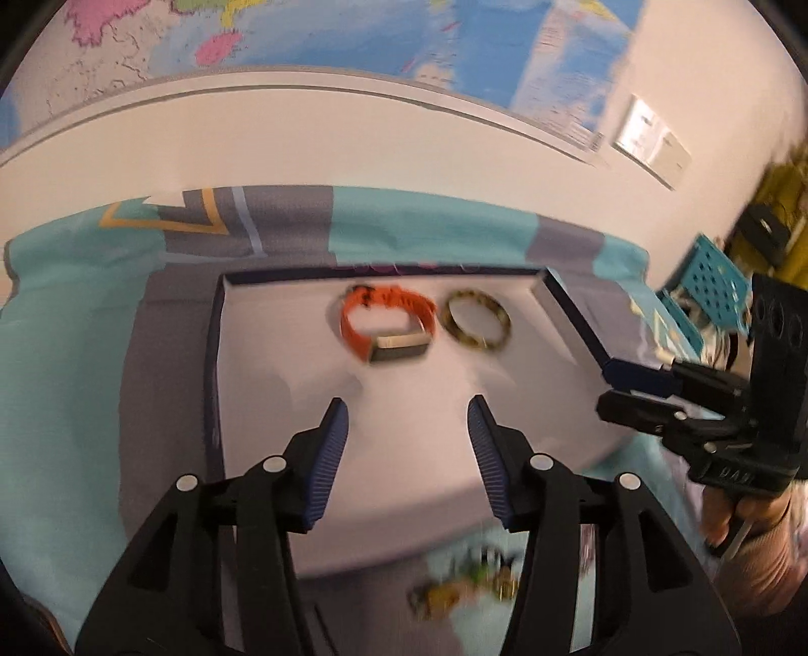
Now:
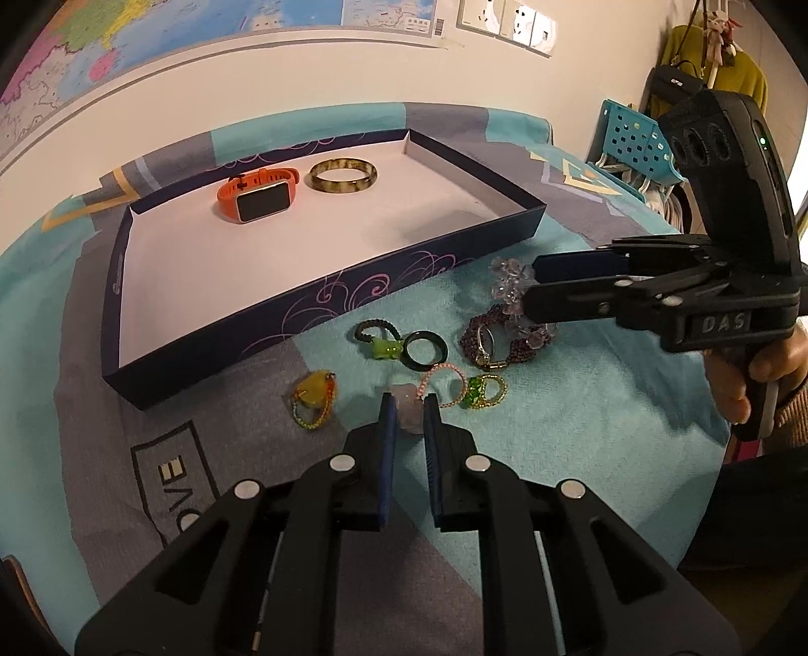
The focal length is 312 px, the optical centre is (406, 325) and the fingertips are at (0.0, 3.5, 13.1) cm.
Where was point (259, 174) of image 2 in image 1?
[390, 292]
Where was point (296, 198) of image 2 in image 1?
[428, 343]
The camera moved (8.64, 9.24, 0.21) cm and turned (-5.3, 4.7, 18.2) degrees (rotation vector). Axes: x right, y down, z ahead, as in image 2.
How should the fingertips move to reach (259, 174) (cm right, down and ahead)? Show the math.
In image 1: (390, 292)
Lens distortion: too large to triangulate
Depth by eye: about 22.2 cm
Right of the camera: about -12.6 cm
Down from the camera: about -12.9 cm
Offset = (right, down, depth) - fingertips = (-12.6, -12.9, 22.2) - (0.0, 3.5, 13.1) = (-12.6, -16.4, 9.1) cm
If I closed now, would that point be between the fingertips? no
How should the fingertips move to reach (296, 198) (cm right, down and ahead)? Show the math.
In image 1: (428, 343)
Lens distortion: too large to triangulate
Depth by eye: about 22.5 cm
Right of the camera: about -8.9 cm
Down from the camera: about -10.2 cm
Offset = (right, down, depth) - fingertips = (-8.9, -10.2, 22.5) - (0.0, 3.5, 13.1) = (-8.9, -13.7, 9.4) cm
If I closed now, would that point be between the fingertips? no
